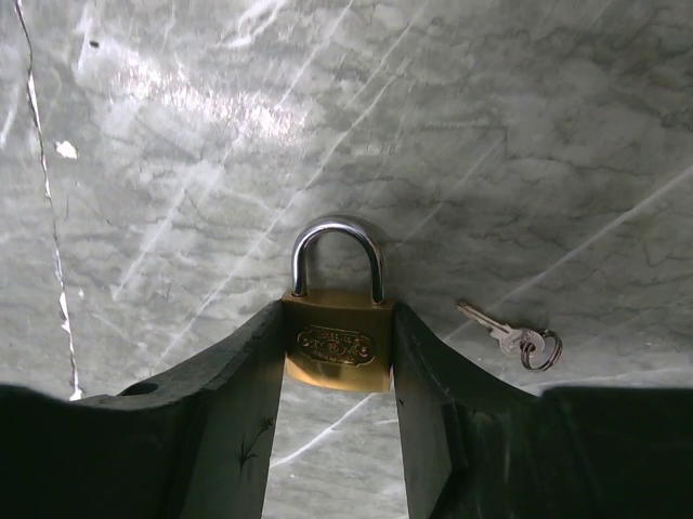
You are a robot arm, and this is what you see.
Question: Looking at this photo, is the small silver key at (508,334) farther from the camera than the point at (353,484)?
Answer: no

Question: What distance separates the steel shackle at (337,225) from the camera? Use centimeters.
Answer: 13.1 centimeters

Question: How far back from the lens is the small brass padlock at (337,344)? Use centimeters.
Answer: 13.8 centimeters

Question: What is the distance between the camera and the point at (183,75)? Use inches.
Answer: 4.5 inches

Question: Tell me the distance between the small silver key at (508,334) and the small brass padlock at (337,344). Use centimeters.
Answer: 6.0 centimeters

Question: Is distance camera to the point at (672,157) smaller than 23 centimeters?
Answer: yes

